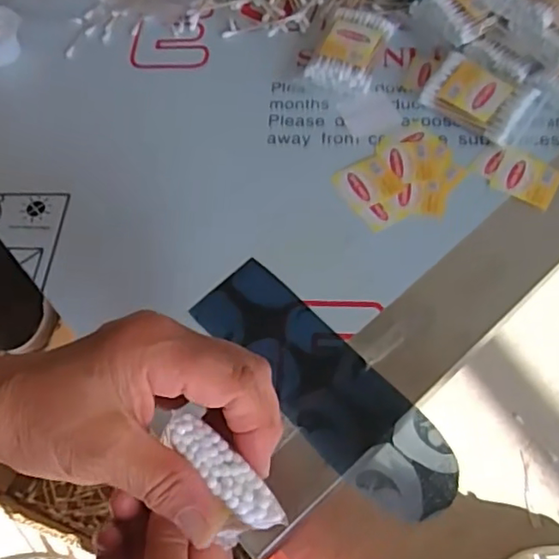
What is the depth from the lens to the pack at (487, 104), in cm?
45.5
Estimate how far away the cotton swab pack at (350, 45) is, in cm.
48.5
